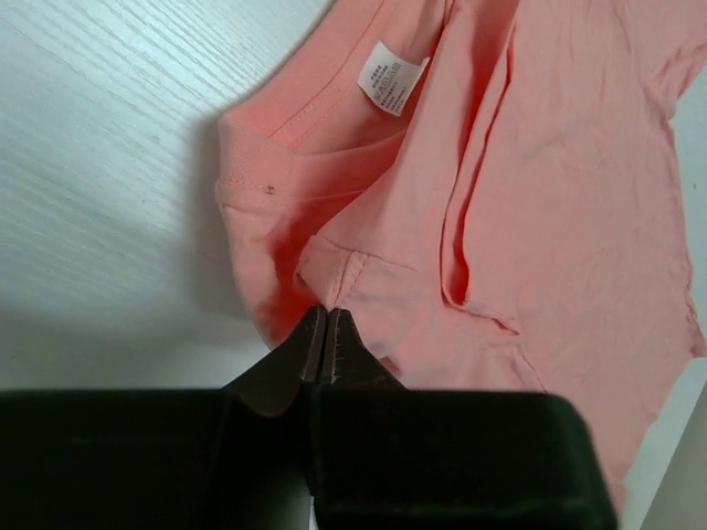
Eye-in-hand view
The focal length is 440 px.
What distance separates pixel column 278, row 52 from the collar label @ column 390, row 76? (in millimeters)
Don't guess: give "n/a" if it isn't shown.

56

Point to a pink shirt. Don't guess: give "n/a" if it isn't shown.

column 574, row 200

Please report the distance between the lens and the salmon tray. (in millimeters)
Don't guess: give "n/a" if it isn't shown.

n/a

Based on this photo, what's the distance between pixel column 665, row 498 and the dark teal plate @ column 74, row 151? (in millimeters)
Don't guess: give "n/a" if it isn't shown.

n/a

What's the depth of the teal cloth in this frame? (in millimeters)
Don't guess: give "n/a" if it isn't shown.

n/a

